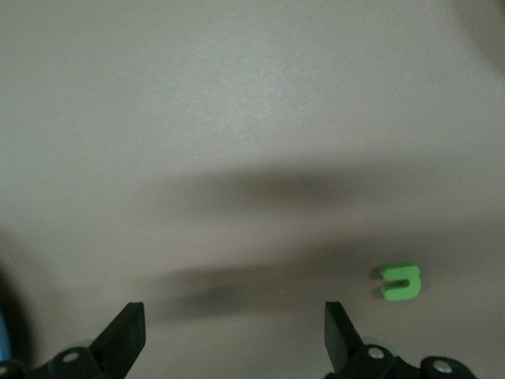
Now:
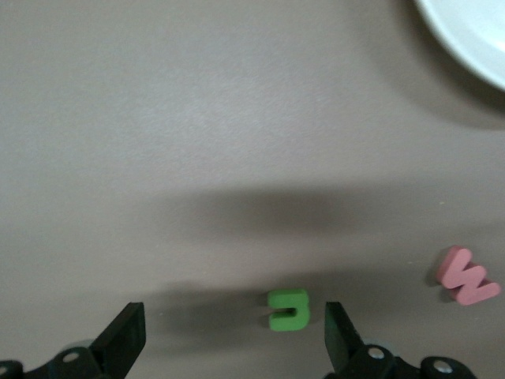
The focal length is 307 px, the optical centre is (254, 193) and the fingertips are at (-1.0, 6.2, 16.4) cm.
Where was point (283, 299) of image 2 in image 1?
[396, 272]
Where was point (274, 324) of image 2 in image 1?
[387, 295]
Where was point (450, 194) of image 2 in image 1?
out of view
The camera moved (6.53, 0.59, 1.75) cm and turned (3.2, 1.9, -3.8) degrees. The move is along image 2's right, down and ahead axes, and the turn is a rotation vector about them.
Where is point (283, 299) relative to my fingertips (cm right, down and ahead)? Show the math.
In image 1: (396, 272)
Lens distortion: small
Without the rotation = (396, 272) rotated by (-3.2, -1.9, 3.8) degrees = (380, 298)
Shift in x = 380 - 283 = 97 px
Pixels from centre = 380 - 254 = 126 px
Depth = (focal length * move right - pixels from centre * move ahead) / shift = (307 * 6.53 - 126 * 1.75) / 97 = (2004.71 - 220.5) / 97 = 1784.21 / 97 = 18.4 cm
Right of the camera = (x - centre x) * depth / focal length = (283 - 254) * 18.4 / 307 = 1.7 cm
Down from the camera = (y - centre y) * depth / focal length = (299 - 193) * 18.4 / 307 = 6.4 cm
Offset = (right, down, depth) - fingertips = (1.7, 6.4, 18.4) - (-1.0, 6.2, 16.4) = (2.7, 0.2, 2.0) cm
Would the fingertips close on that exact spot? no
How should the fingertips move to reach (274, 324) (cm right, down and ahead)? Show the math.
In image 1: (387, 295)
Lens distortion: small
Without the rotation = (387, 295) rotated by (-3.2, -1.9, 3.8) degrees = (370, 321)
Shift in x = 370 - 274 = 96 px
Pixels from centre = 370 - 254 = 116 px
Depth = (focal length * move right - pixels from centre * move ahead) / shift = (307 * 6.53 - 116 * 1.75) / 96 = (2004.71 - 203) / 96 = 1801.71 / 96 = 18.8 cm
Right of the camera = (x - centre x) * depth / focal length = (274 - 254) * 18.8 / 307 = 1.2 cm
Down from the camera = (y - centre y) * depth / focal length = (324 - 193) * 18.8 / 307 = 8.0 cm
Offset = (right, down, depth) - fingertips = (1.2, 8.0, 18.8) - (-1.0, 6.2, 16.4) = (2.2, 1.8, 2.4) cm
Would the fingertips close on that exact spot? no
